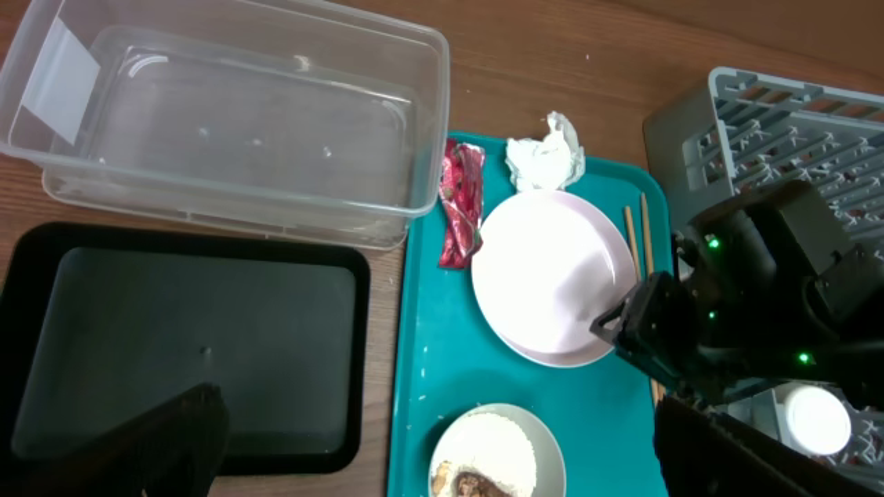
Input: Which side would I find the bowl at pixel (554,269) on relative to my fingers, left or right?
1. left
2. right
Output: 2.
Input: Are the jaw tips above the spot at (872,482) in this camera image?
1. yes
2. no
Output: 1.
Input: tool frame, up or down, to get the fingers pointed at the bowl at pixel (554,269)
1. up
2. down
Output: 2.
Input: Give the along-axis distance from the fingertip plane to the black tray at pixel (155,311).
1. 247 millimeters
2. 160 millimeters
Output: 1.
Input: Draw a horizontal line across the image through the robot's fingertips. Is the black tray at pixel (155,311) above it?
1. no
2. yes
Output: 2.
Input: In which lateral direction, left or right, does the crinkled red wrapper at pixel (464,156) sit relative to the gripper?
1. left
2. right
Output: 2.
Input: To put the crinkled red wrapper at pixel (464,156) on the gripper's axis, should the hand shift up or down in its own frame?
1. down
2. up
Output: 1.
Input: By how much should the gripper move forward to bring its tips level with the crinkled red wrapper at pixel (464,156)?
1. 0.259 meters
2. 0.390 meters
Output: 2.
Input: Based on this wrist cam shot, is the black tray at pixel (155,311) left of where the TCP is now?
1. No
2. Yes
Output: 2.
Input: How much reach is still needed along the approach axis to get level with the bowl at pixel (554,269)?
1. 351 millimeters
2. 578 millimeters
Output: 1.
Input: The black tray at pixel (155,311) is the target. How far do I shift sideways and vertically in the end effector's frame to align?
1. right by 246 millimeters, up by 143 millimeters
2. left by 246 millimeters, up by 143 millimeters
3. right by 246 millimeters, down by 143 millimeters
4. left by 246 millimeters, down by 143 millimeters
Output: 4.
